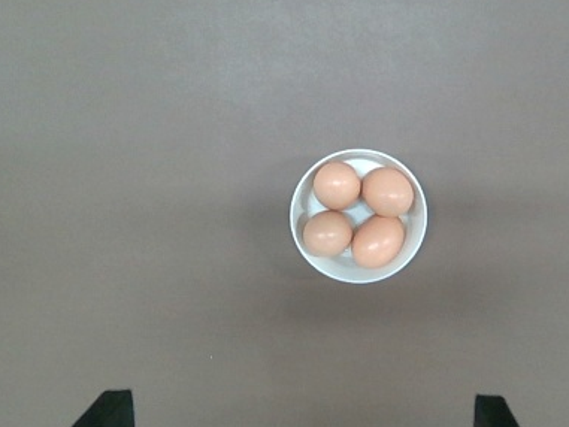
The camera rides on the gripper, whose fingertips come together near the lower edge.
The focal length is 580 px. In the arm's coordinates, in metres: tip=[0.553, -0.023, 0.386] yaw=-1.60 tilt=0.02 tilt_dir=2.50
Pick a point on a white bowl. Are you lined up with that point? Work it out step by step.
White bowl: at (341, 267)
Where the gripper would land: (335, 212)
Error right in the picture ≈ 0.005 m
Error up in the picture ≈ -0.052 m
Picture right, in the arm's axes = (cos(yaw), sin(yaw)) = (cos(-1.60), sin(-1.60)) = (-0.029, -1.000)
Picture up, in the arm's axes = (-sin(yaw), cos(yaw)) = (1.000, -0.029)
Move = error right × picture right + error up × picture up = 0.005 × (-0.029, -1.000) + (-0.052) × (1.000, -0.029) = (-0.052, -0.003) m
Goal = tip + move = (0.553, -0.023) + (-0.052, -0.003) = (0.501, -0.026) m
Distance to move = √((-0.052)² + (-0.003)²) = 0.052 m
Lined up (within 0.02 m)? 0.052 ≥ 0.02, so no
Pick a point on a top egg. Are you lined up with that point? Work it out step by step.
Top egg: at (335, 182)
Where the gripper would land: (335, 212)
Error right in the picture ≈ 0.000 m
Error up in the picture ≈ 0.028 m
Picture right, in the arm's axes = (cos(yaw), sin(yaw)) = (cos(-1.60), sin(-1.60)) = (-0.029, -1.000)
Picture up, in the arm's axes = (-sin(yaw), cos(yaw)) = (1.000, -0.029)
Move = error right × picture right + error up × picture up = 0.000 × (-0.029, -1.000) + 0.028 × (1.000, -0.029) = (0.028, -0.001) m
Goal = tip + move = (0.553, -0.023) + (0.028, -0.001) = (0.581, -0.024) m
Distance to move = √(0.028² + (-0.001)²) = 0.028 m
Lined up (within 0.02 m)? 0.028 ≥ 0.02, so no
